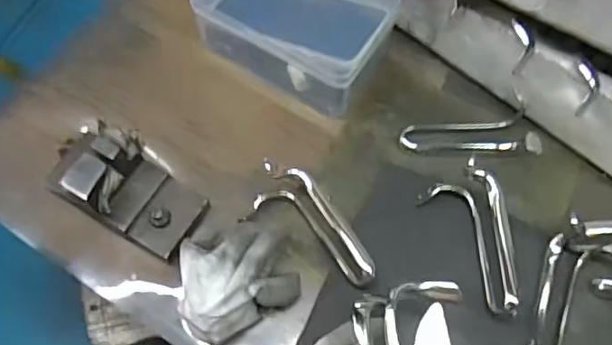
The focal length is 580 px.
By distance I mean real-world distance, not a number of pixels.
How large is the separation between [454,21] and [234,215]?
0.904 feet

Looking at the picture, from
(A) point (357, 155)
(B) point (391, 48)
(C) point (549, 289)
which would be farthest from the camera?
(B) point (391, 48)

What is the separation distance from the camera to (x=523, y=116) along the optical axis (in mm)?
557

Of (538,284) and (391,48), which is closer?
(538,284)

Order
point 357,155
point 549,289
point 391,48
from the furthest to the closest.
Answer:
point 391,48
point 357,155
point 549,289

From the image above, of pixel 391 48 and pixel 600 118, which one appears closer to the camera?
pixel 600 118

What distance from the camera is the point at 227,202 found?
20.39 inches

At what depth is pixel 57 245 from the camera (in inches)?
19.46

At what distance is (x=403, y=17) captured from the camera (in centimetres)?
58.8

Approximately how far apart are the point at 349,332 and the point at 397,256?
0.117m

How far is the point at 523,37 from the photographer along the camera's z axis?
494 millimetres

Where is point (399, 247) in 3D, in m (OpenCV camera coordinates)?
(0.081, 0.065, 0.502)

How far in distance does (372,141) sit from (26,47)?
4.372ft

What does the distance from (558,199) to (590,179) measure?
40 mm

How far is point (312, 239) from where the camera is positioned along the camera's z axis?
505 millimetres

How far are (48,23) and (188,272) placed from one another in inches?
55.36

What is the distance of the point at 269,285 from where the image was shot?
443 mm

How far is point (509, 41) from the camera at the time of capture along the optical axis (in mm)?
512

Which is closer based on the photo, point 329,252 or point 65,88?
point 329,252

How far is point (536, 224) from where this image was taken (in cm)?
52.4

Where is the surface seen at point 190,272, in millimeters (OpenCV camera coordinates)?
(-86, 74, 432)

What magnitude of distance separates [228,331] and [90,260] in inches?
5.66

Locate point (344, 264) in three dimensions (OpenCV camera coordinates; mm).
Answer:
(31, 75, 473)
